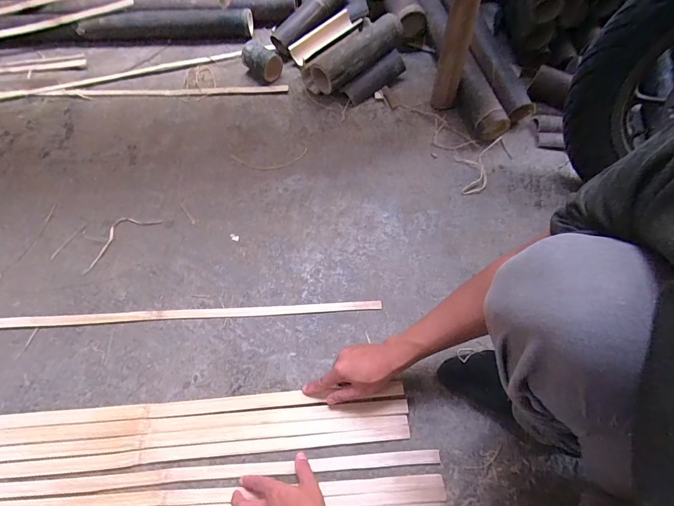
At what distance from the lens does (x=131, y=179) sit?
82.1 centimetres

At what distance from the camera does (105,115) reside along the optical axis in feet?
3.010

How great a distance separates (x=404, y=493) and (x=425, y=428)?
100 millimetres

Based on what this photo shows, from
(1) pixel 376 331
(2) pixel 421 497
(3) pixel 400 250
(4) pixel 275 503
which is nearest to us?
(4) pixel 275 503

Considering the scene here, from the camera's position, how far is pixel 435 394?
591 millimetres

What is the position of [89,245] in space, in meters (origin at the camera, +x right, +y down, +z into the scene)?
(-0.538, -0.017, 0.733)

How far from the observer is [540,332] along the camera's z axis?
0.748 feet

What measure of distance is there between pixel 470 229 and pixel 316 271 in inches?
13.57

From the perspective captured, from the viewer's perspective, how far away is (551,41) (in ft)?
2.925

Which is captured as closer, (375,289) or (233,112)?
(375,289)

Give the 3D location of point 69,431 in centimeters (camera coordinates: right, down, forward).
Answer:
(-45.6, 30.3, 57.6)

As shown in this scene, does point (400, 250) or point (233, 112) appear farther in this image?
point (233, 112)

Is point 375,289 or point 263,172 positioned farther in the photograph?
point 263,172

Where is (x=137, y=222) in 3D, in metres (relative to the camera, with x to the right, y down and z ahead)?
(-0.449, -0.068, 0.761)

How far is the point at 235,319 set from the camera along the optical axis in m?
0.657

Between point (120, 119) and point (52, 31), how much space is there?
42.6 cm

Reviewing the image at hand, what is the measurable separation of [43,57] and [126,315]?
921 millimetres

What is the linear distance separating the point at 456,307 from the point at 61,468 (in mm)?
677

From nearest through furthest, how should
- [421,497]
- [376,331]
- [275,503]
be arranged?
[275,503], [421,497], [376,331]

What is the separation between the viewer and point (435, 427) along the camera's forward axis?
57.2 cm

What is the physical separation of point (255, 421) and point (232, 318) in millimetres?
190

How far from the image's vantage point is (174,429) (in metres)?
0.574

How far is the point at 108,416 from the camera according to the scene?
23.07 inches
